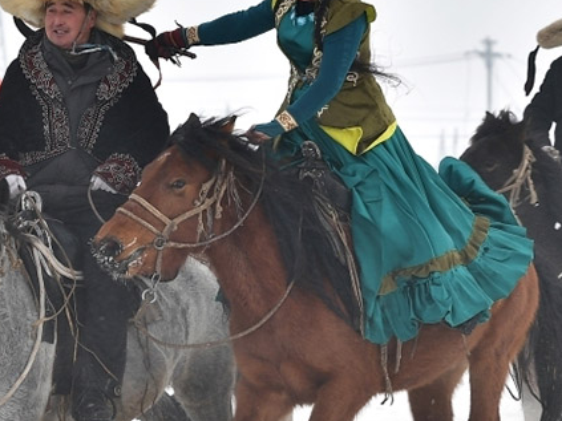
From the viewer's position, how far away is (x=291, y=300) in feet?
37.1

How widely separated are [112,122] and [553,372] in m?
2.72

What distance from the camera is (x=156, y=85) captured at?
12.9 metres

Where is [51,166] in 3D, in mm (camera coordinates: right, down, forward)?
(-1012, -193, 12508)

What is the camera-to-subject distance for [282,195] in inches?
451

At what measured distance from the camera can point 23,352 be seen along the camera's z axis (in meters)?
11.5

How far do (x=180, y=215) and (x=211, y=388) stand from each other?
8.69 feet

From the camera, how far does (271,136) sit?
11.2 metres

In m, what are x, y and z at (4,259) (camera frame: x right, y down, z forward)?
(-1.08, 0.19, 11.12)

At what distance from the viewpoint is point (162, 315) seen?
41.7 feet

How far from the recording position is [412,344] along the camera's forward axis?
472 inches

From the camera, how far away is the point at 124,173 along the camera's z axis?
12.2 meters

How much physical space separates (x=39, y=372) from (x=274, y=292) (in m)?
1.06

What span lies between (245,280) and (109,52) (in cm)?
177

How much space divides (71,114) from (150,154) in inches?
17.1

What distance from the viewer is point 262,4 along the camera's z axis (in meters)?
12.3

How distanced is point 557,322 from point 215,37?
2.50 metres

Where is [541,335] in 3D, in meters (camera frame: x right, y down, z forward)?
(1.28, 0.61, 13.81)
